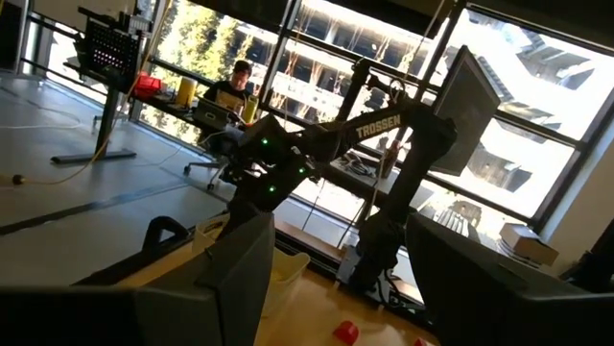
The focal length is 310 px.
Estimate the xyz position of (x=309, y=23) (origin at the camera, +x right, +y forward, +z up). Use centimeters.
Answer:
(-0.6, 342.3, 168.2)

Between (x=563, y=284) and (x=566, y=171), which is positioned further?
(x=566, y=171)

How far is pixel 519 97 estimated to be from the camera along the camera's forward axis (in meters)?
3.11

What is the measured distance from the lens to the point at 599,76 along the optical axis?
9.546 feet

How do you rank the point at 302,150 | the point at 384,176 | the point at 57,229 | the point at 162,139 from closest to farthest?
the point at 302,150
the point at 384,176
the point at 57,229
the point at 162,139

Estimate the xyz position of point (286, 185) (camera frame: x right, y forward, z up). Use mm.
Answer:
(-40, 533, -16)

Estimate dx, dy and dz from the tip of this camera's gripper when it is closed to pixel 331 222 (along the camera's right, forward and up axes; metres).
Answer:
(0.223, 3.259, -0.487)

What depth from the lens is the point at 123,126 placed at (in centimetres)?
392.9

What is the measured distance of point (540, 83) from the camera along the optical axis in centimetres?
304.5

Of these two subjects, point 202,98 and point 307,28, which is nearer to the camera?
point 202,98

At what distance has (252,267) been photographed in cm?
8.0

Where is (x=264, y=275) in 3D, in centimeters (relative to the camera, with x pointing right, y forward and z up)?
(-1.3, 9.1, -2.9)

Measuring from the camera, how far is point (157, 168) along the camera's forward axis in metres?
3.17

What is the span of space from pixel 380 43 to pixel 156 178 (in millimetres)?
2664

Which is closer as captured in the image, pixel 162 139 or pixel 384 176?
pixel 384 176

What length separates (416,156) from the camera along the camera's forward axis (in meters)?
0.63

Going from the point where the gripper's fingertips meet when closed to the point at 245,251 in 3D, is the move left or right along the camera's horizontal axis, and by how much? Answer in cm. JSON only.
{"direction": "left", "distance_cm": 2.6}

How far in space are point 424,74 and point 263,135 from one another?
3219 millimetres

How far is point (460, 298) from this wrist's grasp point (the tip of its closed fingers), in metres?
0.05

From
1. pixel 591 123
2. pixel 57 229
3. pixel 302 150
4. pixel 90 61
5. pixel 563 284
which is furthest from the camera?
pixel 591 123

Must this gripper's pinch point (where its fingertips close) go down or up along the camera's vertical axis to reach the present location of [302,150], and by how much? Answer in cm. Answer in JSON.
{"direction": "up", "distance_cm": 6.2}

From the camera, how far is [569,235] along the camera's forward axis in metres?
2.93

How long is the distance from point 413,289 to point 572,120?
10.950ft

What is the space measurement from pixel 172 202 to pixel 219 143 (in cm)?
83.4

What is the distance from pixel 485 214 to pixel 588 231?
0.85 meters

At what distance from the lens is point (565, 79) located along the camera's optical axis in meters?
2.98

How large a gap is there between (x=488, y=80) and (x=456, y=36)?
99.18 inches
